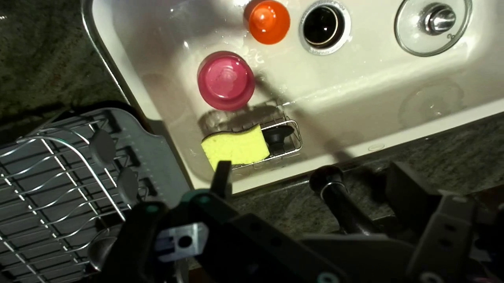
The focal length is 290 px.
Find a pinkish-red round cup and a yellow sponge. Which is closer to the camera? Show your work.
Pinkish-red round cup: at (226, 83), depth ≈ 65.3 cm
Yellow sponge: at (240, 146), depth ≈ 54.2 cm
Comparison: 54.2 < 65.3
Closer to the camera: yellow sponge
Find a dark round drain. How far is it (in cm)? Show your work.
Location: (324, 22)
Edge pixels: (305, 20), (341, 34)
Apparent size = sqrt((341 - 305)^2 + (34 - 20)^2) = 39 px
Actual size ≈ 8.5 cm
Distance from the camera = focal length * actual size / apparent size = 290 * 8.5 / 39 = 63.2 cm
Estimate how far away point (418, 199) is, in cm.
12.9
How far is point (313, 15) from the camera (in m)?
0.610
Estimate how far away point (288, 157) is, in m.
0.577
